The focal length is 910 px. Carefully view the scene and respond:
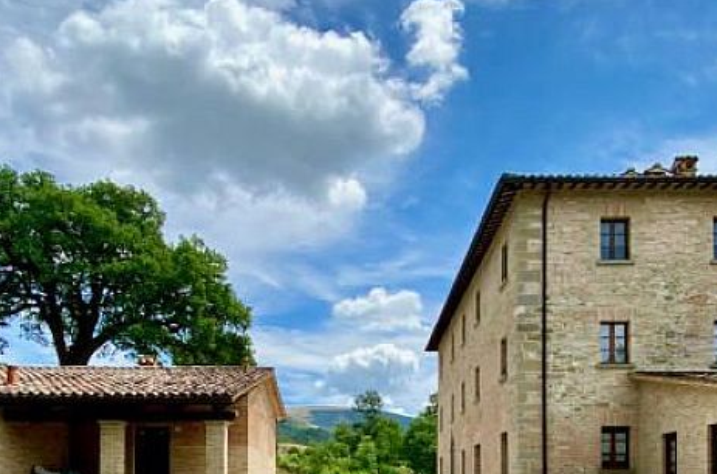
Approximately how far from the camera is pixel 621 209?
23056mm

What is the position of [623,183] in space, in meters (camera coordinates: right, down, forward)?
(6.67, -1.34, 22.75)

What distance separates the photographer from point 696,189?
23007 millimetres

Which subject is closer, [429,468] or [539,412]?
[539,412]

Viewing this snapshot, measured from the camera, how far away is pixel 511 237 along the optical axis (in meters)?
23.7

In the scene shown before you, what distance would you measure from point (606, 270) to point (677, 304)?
6.46 feet

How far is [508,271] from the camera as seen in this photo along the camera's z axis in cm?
2444

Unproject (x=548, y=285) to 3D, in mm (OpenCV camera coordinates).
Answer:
(4794, 1231, 22642)

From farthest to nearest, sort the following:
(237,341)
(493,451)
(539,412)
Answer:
(237,341) > (493,451) > (539,412)

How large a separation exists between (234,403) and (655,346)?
11104mm

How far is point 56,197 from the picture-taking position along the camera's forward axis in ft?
129

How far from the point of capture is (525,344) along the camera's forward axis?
73.4 ft

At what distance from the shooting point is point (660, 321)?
73.9 ft

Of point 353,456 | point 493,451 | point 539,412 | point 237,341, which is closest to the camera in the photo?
point 539,412

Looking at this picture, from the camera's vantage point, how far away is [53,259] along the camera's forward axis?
3903cm

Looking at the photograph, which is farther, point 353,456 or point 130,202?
point 353,456

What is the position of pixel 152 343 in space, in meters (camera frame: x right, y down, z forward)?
(-8.96, 4.63, 39.47)

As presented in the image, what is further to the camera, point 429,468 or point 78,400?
point 429,468

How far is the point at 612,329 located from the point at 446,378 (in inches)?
819

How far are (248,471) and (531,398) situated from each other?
320 inches

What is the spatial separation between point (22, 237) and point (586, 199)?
24.8 m

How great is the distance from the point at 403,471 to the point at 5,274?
3272cm

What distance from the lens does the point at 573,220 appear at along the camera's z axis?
22977 millimetres
